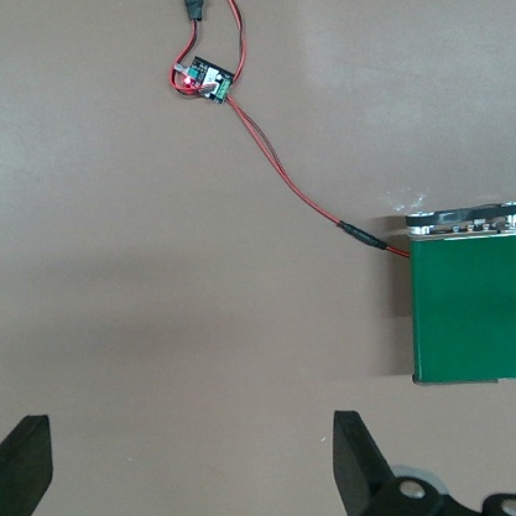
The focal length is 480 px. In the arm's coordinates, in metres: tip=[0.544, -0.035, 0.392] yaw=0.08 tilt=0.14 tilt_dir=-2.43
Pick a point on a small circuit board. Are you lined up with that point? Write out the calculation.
Small circuit board: at (212, 77)
Going straight down, the gripper lands at: (255, 237)
Error right in the picture ~ -0.045 m
Error up in the picture ~ 0.179 m
Picture right, in the arm's axes = (cos(yaw), sin(yaw)) = (cos(0.08), sin(0.08)) = (0.997, 0.080)
Picture up, in the arm's axes = (-sin(yaw), cos(yaw)) = (-0.080, 0.997)
Move = error right * picture right + error up * picture up = -0.045 * (0.997, 0.080) + 0.179 * (-0.080, 0.997) = (-0.059, 0.175) m
New position = tip + move = (0.544, -0.035) + (-0.059, 0.175) = (0.485, 0.140) m
Length of the move = sqrt((-0.059)**2 + 0.175**2) = 0.185 m
Lined up (within 0.02 m)? 0.185 >= 0.02, so no
